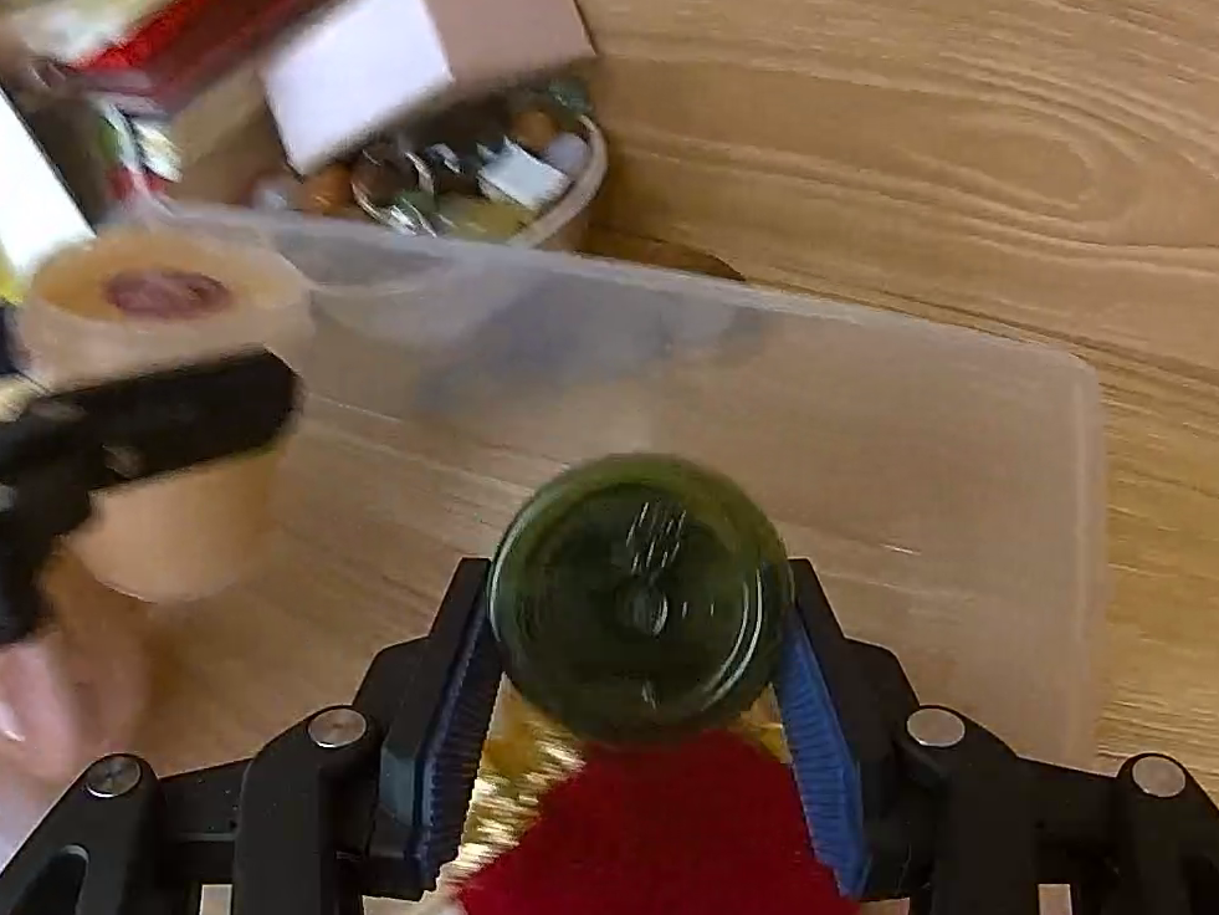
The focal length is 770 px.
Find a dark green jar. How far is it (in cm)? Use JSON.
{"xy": [643, 594], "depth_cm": 10.2}
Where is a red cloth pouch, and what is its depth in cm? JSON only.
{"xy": [652, 911], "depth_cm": 12.0}
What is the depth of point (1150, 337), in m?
0.217
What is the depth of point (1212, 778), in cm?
13.2
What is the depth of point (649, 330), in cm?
16.1
